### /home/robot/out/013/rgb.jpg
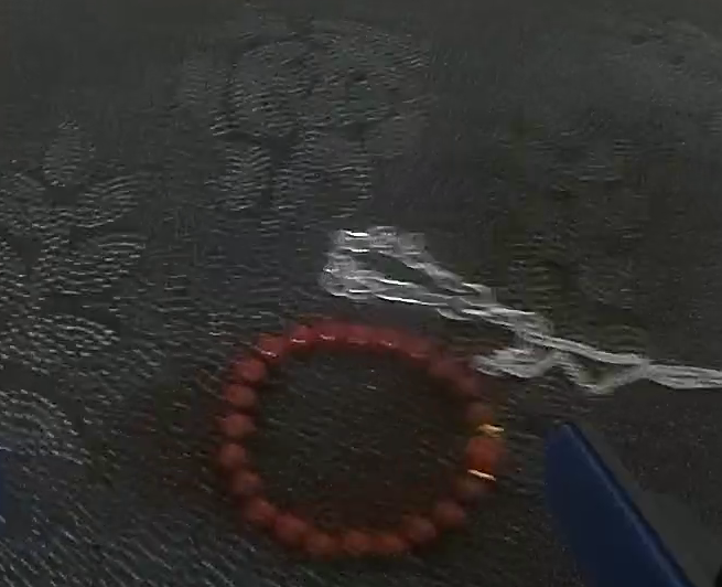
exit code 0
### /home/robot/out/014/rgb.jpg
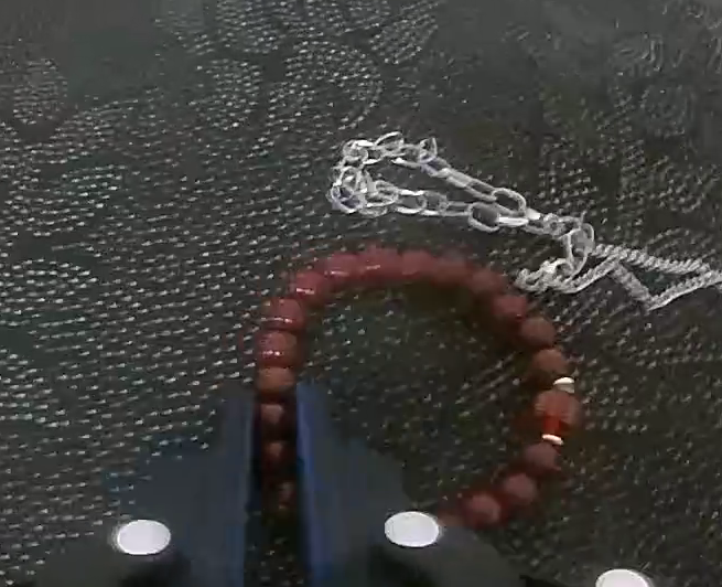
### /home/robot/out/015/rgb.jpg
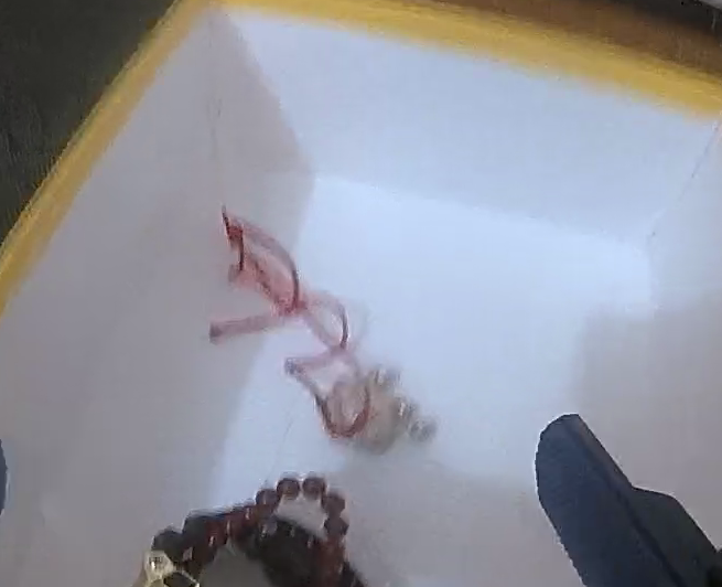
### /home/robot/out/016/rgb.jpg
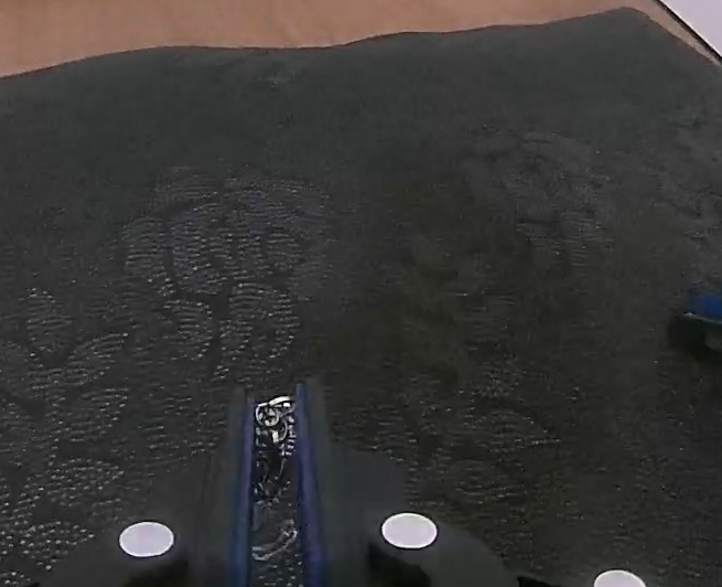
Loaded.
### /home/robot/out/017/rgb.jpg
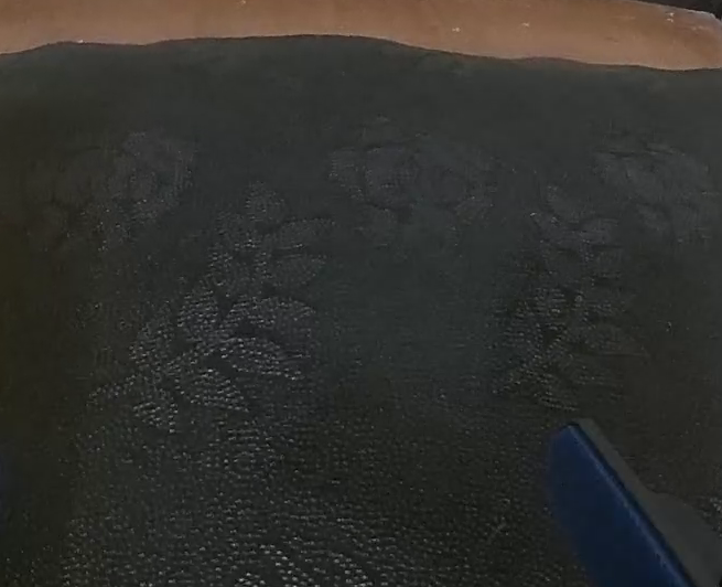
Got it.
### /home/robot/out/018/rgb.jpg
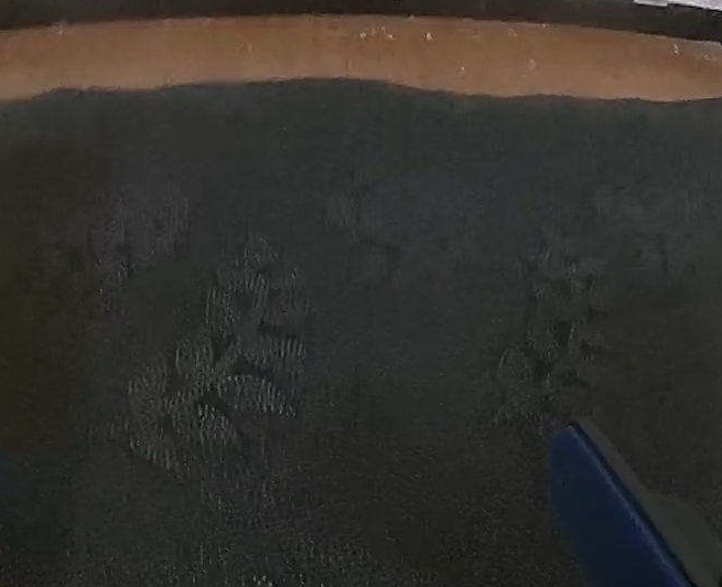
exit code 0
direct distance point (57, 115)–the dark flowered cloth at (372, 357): 28.0 cm
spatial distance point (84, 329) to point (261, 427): 9.8 cm
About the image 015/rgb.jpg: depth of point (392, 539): 24.3 cm
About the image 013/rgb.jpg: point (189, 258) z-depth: 18.4 cm
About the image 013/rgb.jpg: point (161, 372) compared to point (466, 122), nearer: Point (161, 372)
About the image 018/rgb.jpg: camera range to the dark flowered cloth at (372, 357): 30.4 cm
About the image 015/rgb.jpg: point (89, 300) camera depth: 22.5 cm
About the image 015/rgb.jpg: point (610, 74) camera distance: 26.4 cm
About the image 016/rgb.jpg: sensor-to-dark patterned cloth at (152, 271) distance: 26.8 cm
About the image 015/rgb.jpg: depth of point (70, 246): 20.1 cm
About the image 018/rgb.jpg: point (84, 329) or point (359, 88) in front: Point (84, 329)
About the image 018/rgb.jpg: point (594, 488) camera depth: 10.0 cm
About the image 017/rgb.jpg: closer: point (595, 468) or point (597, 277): Point (595, 468)
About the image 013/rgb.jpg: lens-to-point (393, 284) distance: 18.6 cm
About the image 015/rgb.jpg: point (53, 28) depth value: 40.9 cm
